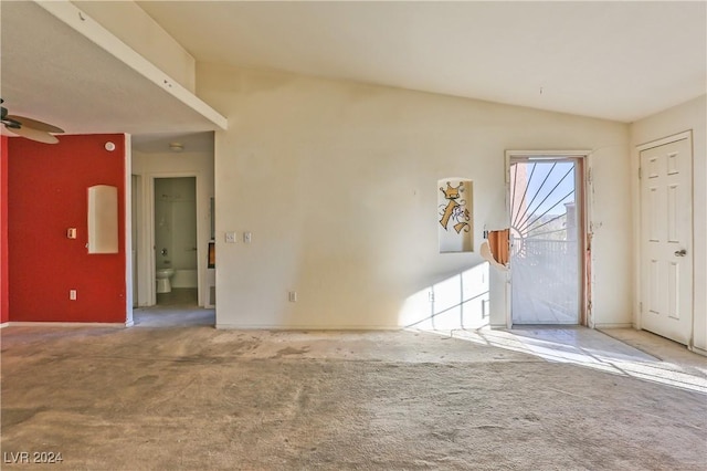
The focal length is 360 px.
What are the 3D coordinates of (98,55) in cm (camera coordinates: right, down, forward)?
(-176, -124, 250)

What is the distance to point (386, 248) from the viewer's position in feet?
14.1

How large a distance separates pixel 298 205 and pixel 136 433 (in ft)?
9.01

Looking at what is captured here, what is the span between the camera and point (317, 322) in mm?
4332

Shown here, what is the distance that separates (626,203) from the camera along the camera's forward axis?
13.8 feet

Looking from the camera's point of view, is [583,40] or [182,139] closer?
[583,40]

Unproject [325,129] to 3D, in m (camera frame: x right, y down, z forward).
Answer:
(-0.33, -1.25, 4.30)

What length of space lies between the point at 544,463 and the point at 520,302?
2.82m

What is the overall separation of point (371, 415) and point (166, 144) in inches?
178

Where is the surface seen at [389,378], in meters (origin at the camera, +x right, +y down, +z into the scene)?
(0.29, 1.14, 2.88)

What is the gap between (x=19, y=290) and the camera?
4.61 metres

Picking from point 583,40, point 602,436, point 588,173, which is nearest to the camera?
point 602,436

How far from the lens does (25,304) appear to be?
182 inches

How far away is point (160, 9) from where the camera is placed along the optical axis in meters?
3.20

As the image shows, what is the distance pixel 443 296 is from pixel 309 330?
5.35 ft

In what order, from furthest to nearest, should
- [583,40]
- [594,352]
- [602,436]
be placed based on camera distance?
1. [594,352]
2. [583,40]
3. [602,436]

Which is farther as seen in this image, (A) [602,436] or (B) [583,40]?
(B) [583,40]

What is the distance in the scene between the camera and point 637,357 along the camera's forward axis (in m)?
3.29

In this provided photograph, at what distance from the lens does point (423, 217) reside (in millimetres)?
4273

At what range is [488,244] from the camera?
429 centimetres

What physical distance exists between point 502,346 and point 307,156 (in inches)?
117

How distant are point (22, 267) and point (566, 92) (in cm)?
668

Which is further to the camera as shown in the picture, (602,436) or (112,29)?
(112,29)
